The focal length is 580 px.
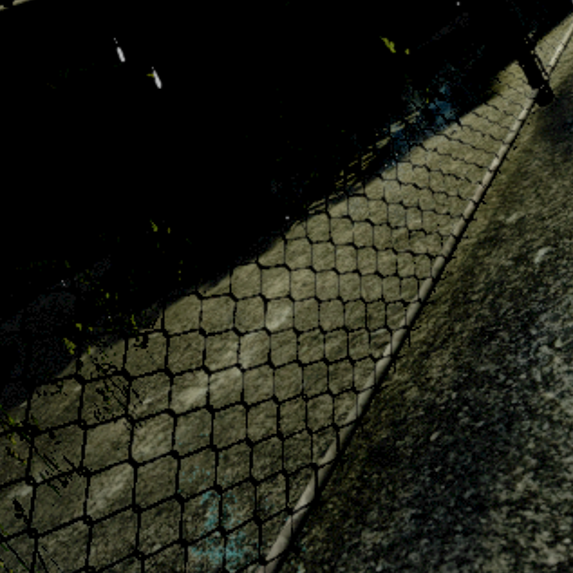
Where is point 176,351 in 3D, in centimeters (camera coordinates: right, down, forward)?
(-72, 42, 365)

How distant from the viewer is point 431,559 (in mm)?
1322

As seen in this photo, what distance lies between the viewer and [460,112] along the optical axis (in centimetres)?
474

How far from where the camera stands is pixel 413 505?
149cm

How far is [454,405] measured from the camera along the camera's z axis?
5.69 ft

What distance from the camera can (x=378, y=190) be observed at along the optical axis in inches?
164

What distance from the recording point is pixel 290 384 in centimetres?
240

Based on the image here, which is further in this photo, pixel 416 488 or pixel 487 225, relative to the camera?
pixel 487 225

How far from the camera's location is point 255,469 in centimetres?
200

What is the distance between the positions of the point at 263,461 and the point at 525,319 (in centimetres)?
96

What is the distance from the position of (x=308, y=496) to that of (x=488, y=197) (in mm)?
1915

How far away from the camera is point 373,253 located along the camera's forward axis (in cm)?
316

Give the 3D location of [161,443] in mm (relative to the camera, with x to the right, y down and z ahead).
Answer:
(-580, 724, 2587)

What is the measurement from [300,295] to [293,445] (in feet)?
4.37

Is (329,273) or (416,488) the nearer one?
(416,488)

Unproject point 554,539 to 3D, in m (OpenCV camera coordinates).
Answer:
(0.53, 0.51, 1.25)

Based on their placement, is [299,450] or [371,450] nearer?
[371,450]

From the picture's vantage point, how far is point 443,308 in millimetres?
2250

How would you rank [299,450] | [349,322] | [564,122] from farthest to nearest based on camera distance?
1. [564,122]
2. [349,322]
3. [299,450]

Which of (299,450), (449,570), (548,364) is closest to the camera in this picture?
(449,570)

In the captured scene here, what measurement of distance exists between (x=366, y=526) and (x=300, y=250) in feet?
8.67

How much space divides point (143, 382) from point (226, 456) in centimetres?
147

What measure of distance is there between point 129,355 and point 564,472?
133 inches
